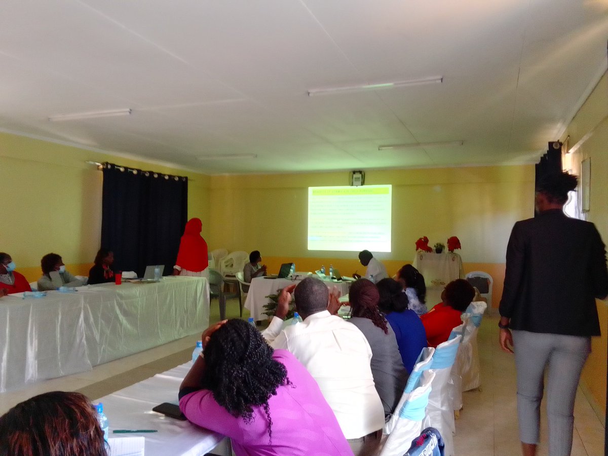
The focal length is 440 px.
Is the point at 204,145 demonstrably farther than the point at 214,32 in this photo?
Yes

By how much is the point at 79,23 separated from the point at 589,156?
13.7 feet

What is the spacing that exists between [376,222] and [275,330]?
6.54 m

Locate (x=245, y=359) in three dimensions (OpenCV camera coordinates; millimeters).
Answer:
(-181, 408, 1361)

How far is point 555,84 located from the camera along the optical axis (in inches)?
147

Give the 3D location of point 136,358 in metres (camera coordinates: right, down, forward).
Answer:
(-1.82, 1.42, 4.77)

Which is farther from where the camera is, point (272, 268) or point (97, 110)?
point (272, 268)

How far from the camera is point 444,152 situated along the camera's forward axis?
677cm

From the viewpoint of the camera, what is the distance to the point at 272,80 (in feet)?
12.1

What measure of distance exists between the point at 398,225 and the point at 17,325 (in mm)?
6363

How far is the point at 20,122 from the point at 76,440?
5536mm

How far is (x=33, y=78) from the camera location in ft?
12.2

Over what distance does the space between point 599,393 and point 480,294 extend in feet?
9.98

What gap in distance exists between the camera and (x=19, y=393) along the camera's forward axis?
12.0ft

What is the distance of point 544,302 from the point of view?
2188 mm

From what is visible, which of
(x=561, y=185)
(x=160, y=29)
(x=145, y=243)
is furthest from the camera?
(x=145, y=243)

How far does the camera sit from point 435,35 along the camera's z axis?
284 centimetres

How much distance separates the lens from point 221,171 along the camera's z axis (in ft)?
30.5

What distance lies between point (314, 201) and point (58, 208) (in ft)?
15.3

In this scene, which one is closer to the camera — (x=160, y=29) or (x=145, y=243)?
(x=160, y=29)

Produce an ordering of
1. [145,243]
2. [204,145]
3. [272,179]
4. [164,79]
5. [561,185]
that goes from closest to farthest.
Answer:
[561,185], [164,79], [204,145], [145,243], [272,179]

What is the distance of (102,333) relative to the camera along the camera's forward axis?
14.8 ft

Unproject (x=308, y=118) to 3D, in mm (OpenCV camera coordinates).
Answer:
(53, -1204, 4832)
